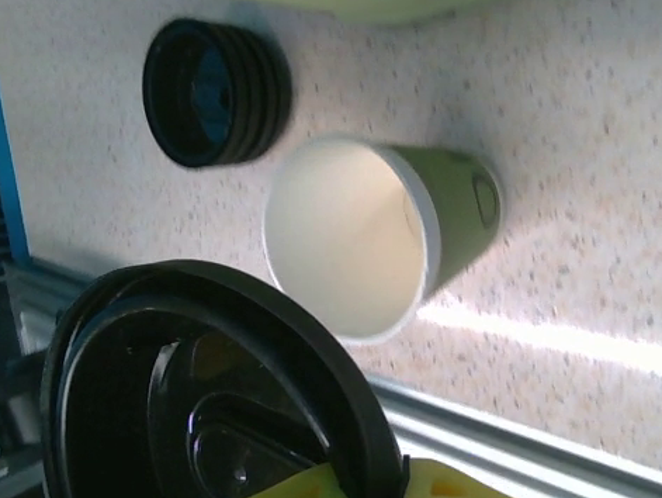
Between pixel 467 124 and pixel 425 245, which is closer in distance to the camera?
pixel 425 245

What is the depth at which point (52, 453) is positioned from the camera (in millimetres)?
122

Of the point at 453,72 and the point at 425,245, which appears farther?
the point at 453,72

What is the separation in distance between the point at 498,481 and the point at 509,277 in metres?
0.14

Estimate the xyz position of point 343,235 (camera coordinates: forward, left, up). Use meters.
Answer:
(0.287, -0.007, 0.007)

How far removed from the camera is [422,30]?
305mm

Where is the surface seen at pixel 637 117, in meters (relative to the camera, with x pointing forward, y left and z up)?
(0.245, -0.140, 0.060)

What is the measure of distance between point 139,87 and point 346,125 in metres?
0.22

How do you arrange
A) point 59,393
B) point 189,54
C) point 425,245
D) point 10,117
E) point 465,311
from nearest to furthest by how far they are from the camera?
1. point 59,393
2. point 425,245
3. point 465,311
4. point 189,54
5. point 10,117

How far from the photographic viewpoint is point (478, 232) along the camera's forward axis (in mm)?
253

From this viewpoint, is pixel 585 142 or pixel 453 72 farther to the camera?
pixel 453 72

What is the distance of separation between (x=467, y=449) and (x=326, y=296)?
16.3cm

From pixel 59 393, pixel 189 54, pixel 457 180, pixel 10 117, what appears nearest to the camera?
pixel 59 393

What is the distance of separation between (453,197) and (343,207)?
2.85 inches

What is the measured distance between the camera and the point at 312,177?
25.8 cm

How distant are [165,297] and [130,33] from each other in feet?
1.43

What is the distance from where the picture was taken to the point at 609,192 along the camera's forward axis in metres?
0.26

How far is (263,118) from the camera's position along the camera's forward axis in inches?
13.74

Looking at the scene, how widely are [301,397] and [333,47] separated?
300 millimetres

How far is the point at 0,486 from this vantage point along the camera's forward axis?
0.77 meters

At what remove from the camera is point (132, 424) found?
129 millimetres

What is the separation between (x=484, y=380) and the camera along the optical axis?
0.32 metres

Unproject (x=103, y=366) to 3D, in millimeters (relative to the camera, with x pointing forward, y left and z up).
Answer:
(119, 48, -25)
